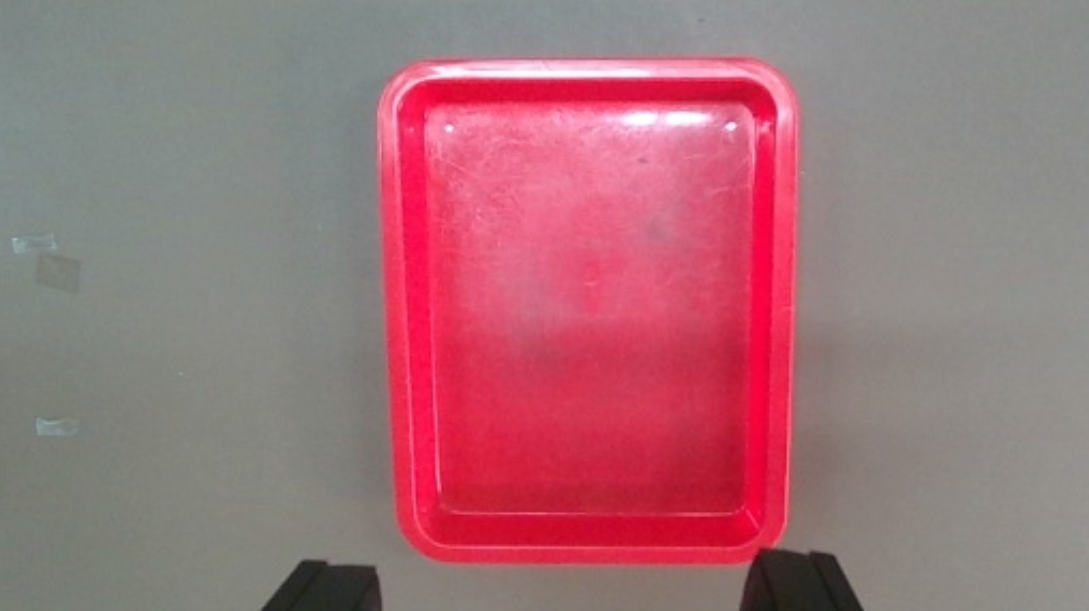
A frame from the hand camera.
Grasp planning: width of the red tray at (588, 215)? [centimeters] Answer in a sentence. The real-world width of the red tray at (588, 215) is close to 26.6 cm.
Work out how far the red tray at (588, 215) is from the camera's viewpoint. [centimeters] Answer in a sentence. In this image, the depth of the red tray at (588, 215) is roughly 56.1 cm.
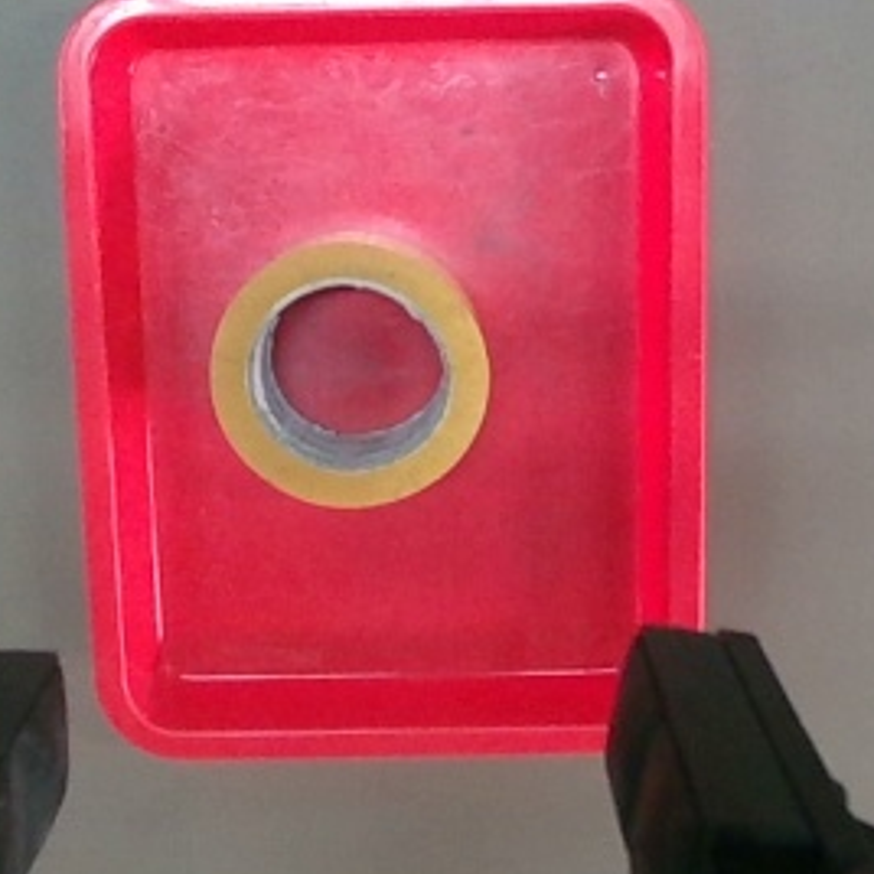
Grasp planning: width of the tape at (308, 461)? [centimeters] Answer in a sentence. The real-world width of the tape at (308, 461) is close to 11.3 cm.
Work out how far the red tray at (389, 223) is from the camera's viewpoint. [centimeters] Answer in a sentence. In this image, the depth of the red tray at (389, 223) is roughly 55.6 cm.
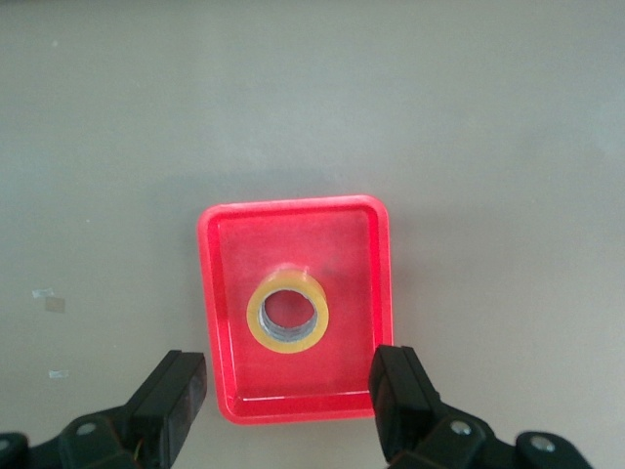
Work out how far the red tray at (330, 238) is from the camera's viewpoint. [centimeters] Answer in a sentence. In this image, the depth of the red tray at (330, 238) is roughly 55.9 cm.
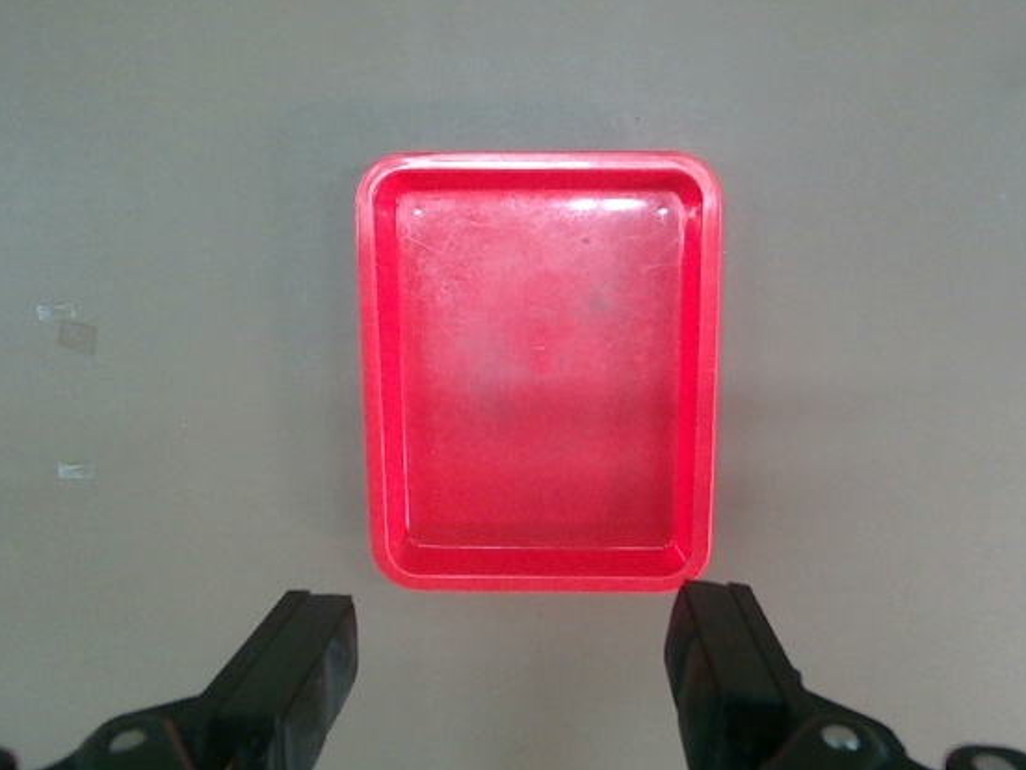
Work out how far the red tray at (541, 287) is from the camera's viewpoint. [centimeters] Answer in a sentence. In this image, the depth of the red tray at (541, 287) is roughly 55.9 cm.
